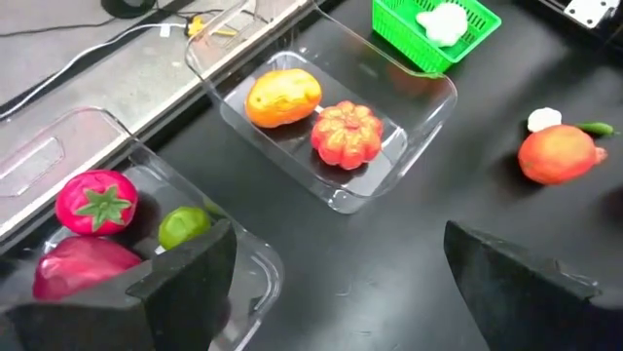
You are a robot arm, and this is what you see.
> if the hand moves 0.1 metres straight ahead, does it still fall short of the red fruit at column 559, row 152
(yes/no)
yes
> Does reaching the red toy tomato at column 98, row 196 mean moving the hand left or right?
left
> How much left-right adjustment before the fingers are lined up with the red fruit at column 559, row 152 (m)? Use signs: + is right.
0.270
